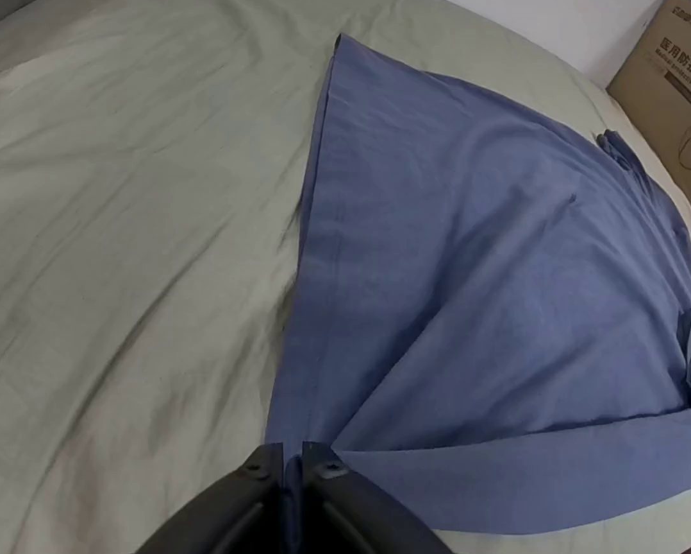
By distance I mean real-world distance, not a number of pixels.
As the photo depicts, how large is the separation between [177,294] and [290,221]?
3.04 inches

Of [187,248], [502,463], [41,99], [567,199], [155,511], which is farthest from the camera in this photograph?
[567,199]

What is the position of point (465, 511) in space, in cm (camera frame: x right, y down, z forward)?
(5.6, 10.1, 13.4)

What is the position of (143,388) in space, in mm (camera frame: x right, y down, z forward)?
(-84, 47, 132)

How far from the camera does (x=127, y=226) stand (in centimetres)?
17.2

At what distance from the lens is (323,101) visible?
0.28 m

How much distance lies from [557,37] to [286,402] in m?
1.28

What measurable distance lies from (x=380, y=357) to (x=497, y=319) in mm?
80

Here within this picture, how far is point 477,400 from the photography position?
0.17 m

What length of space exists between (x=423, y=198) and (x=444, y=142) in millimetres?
85

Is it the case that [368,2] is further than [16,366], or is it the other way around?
[368,2]

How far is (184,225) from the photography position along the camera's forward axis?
0.599 feet

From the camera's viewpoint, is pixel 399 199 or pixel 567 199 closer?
pixel 399 199

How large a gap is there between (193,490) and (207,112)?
247mm

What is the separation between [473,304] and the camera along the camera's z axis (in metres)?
0.20

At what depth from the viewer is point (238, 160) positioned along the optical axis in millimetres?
221

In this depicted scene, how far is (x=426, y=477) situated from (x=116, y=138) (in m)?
0.27

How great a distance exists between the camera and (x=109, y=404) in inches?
4.86

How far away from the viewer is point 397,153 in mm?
270

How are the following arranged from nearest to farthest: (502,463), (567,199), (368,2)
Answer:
(502,463) < (567,199) < (368,2)

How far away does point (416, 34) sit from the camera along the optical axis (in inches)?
19.05

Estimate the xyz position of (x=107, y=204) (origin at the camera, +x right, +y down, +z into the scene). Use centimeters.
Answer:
(-13.4, -4.4, 17.5)

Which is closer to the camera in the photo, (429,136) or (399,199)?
(399,199)
